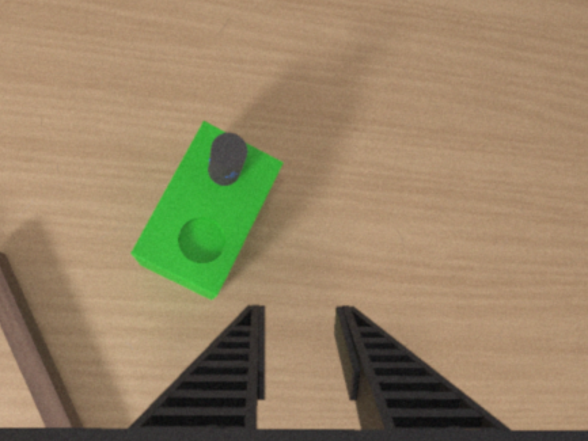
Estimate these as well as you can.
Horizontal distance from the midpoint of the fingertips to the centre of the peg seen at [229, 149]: 8.1 cm
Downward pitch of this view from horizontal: 72°
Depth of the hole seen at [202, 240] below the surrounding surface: 0.6 cm
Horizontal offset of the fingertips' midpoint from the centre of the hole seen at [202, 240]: 4.8 cm
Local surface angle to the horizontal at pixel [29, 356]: 1°
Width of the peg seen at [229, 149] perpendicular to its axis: 1.8 cm
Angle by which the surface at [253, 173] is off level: 0°
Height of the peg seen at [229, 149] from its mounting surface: 3.1 cm
